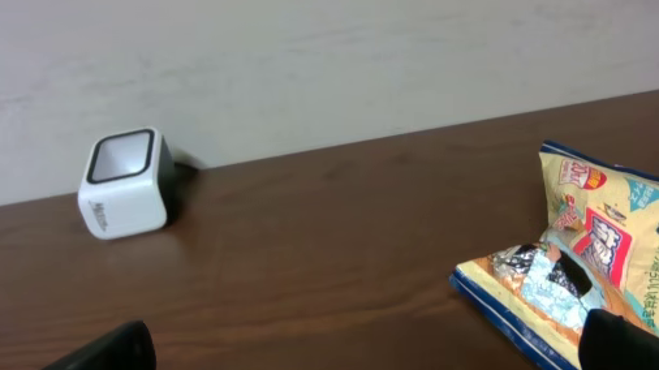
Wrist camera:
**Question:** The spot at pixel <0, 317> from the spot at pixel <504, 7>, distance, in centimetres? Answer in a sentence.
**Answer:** The segment joining the spot at pixel <0, 317> and the spot at pixel <504, 7> has a length of 64.0 centimetres.

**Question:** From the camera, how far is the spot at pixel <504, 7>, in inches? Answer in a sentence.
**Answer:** In this image, the depth of the spot at pixel <504, 7> is roughly 20.5 inches.

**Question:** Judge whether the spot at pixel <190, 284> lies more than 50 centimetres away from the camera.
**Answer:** No

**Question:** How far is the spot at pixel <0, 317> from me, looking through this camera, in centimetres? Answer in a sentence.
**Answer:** From the viewpoint of this photo, the spot at pixel <0, 317> is 40.8 centimetres away.

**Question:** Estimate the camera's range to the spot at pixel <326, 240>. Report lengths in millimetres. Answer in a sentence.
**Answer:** The spot at pixel <326, 240> lies at roughly 411 millimetres from the camera.

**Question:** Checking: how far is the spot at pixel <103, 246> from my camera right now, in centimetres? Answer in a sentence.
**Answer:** The spot at pixel <103, 246> lies at roughly 48.3 centimetres from the camera.

